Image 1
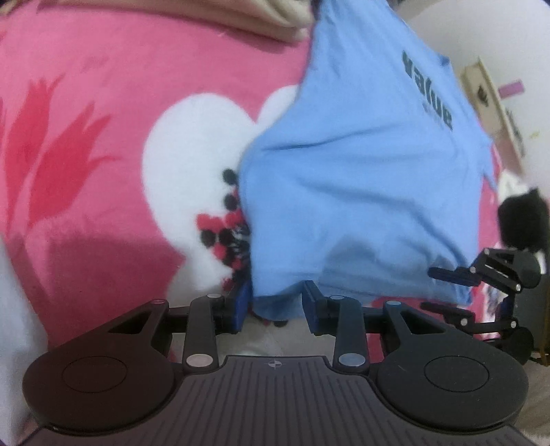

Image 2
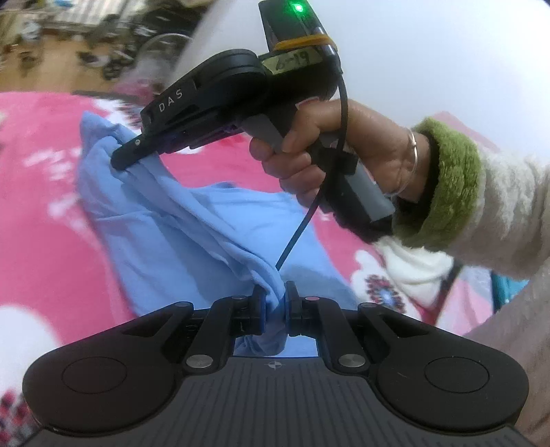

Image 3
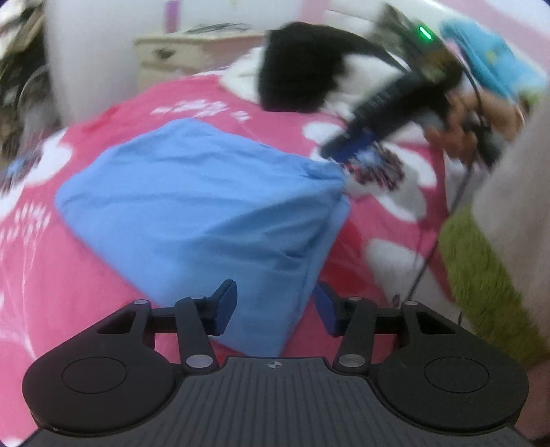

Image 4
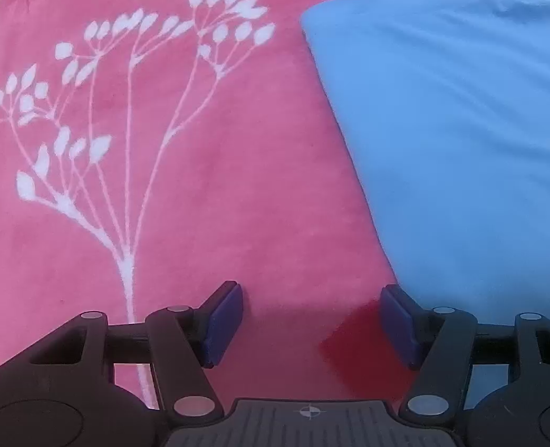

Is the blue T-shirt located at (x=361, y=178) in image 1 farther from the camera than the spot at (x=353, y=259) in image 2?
No
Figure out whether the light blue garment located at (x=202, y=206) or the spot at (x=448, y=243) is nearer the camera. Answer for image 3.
The spot at (x=448, y=243)
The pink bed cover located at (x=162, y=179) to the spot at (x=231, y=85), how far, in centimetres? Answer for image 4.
About 6.3 cm
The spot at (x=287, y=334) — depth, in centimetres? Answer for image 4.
About 16.0 cm
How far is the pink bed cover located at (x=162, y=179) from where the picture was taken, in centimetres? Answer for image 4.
About 18.8 cm
